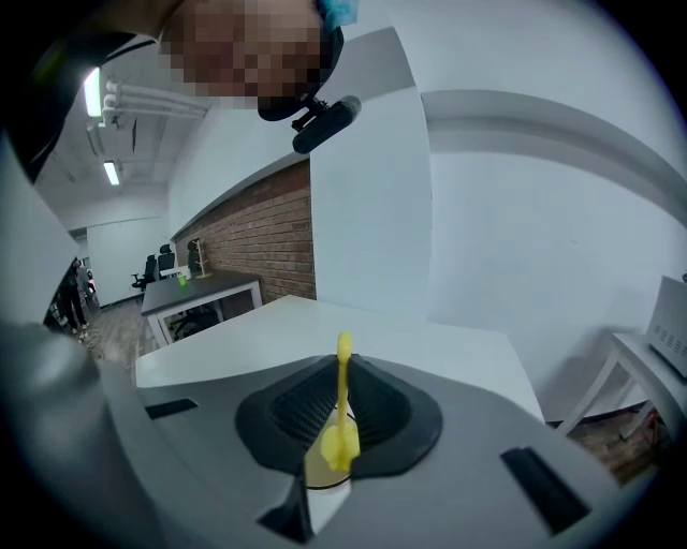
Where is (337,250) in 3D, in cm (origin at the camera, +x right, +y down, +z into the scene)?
(-2.7, -7.7, 53.2)

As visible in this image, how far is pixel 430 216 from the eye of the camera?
1.231 ft

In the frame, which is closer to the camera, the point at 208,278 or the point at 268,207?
the point at 268,207

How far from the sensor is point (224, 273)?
122.7cm

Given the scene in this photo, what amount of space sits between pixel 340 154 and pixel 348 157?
1.22 inches

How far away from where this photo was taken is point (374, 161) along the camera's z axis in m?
0.410

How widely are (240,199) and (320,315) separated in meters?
1.134

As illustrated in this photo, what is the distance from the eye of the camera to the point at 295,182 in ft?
2.540

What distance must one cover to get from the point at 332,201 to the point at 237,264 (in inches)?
45.38

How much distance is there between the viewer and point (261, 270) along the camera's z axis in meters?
1.071

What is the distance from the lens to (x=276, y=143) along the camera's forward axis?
625 mm

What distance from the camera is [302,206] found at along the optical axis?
2.576 ft

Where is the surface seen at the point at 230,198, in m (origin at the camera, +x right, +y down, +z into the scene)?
(-0.966, -0.627, 1.125)

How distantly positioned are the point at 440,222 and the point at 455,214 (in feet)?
0.187

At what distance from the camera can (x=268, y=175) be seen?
841 mm

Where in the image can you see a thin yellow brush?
(341,413)

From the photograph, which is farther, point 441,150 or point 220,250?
point 220,250

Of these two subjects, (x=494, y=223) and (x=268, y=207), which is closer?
(x=494, y=223)
